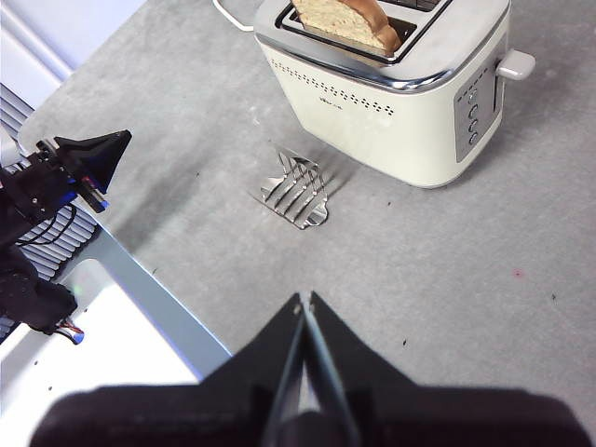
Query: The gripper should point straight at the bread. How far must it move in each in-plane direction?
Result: 0.043 m to the right, 0.102 m up
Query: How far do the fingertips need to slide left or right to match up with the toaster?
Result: 0.096 m to the right
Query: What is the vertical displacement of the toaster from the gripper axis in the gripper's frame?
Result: 0.028 m up
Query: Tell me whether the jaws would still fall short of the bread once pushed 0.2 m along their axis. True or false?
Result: True
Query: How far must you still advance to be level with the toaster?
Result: About 0.276 m
